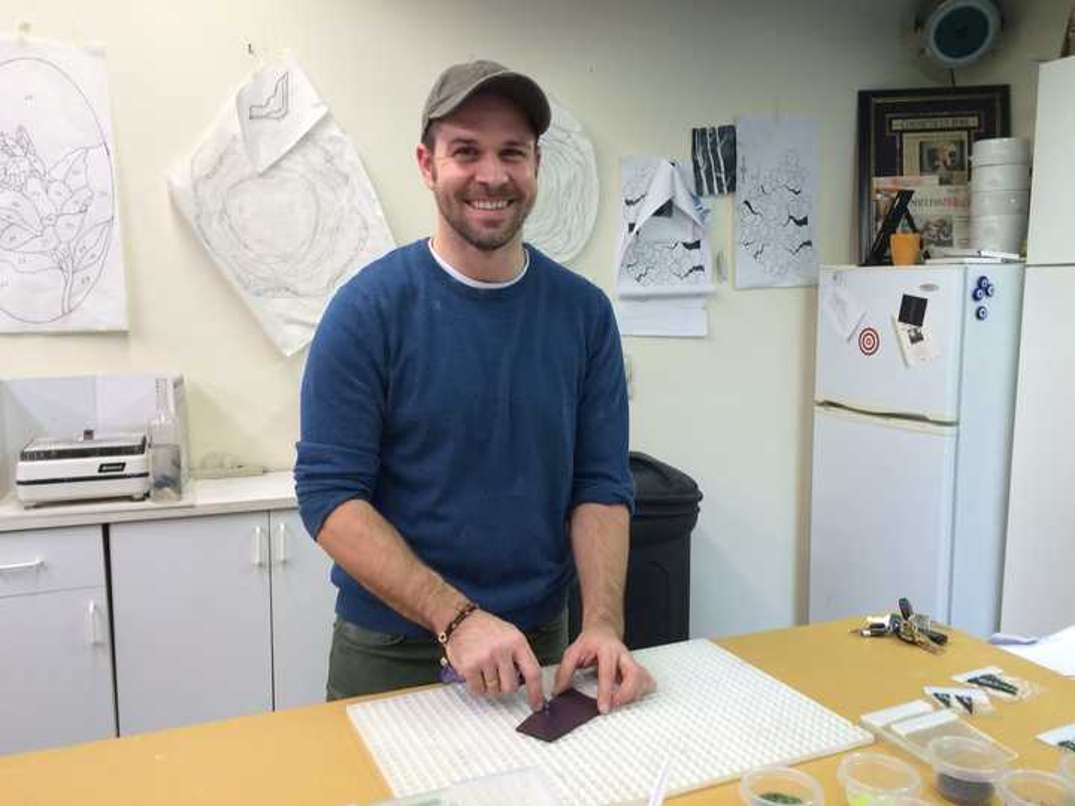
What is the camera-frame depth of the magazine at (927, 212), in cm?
320.5
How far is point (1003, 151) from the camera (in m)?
2.828
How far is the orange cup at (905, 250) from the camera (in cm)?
287.7
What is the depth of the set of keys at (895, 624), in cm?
142.0
